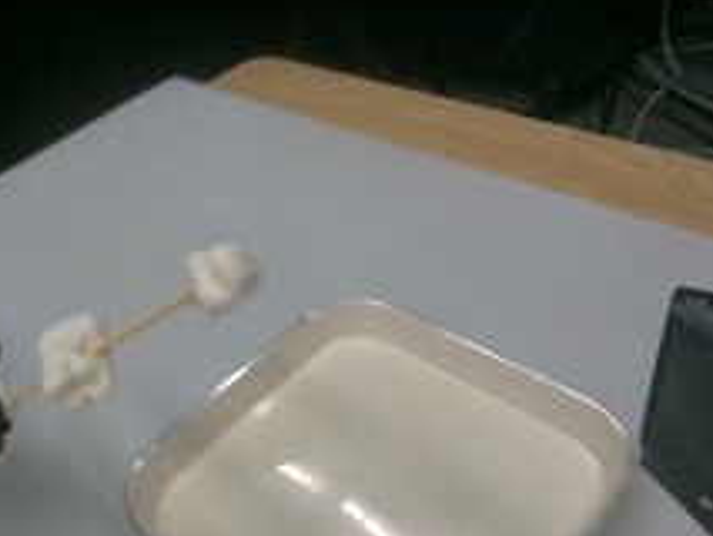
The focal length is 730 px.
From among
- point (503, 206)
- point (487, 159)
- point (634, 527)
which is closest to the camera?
point (634, 527)

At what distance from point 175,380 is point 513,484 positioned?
15.9cm

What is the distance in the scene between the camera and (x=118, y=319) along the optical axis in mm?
381

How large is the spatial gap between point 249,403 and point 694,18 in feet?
6.314

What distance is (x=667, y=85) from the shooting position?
5.884ft

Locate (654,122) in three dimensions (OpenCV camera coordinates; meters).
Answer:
(0.640, -0.318, 1.709)

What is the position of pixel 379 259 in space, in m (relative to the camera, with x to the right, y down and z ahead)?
(0.011, -0.004, 0.399)

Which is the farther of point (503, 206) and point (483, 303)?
point (503, 206)

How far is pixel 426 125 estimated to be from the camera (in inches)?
21.24

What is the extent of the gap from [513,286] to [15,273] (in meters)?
0.289

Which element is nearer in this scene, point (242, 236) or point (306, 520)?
point (306, 520)

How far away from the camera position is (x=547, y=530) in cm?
26.8

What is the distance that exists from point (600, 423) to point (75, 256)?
12.09 inches

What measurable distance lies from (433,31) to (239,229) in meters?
1.319

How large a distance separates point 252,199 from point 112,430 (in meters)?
0.186

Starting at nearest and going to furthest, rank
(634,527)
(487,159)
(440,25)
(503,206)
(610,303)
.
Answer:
(634,527) < (610,303) < (503,206) < (487,159) < (440,25)

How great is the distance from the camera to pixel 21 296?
404 millimetres

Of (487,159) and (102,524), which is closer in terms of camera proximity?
(102,524)

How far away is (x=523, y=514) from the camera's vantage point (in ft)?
0.900

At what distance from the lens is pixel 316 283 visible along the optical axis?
38.9 centimetres

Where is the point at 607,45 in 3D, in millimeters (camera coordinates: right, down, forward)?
(550, -497, 1732)

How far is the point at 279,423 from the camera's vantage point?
1.032 ft

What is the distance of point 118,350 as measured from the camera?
0.362m
